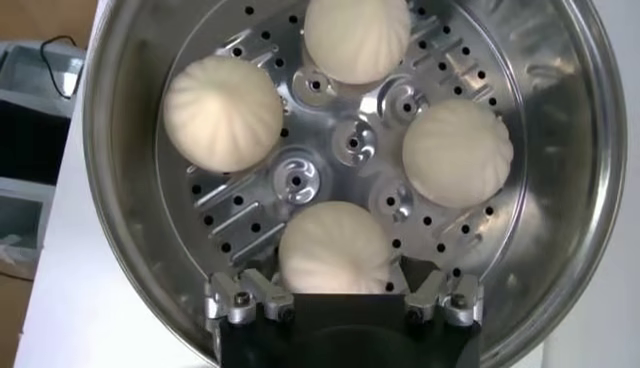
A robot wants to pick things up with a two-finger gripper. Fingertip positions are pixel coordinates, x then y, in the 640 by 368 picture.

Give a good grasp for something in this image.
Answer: [[431, 96], [469, 216]]

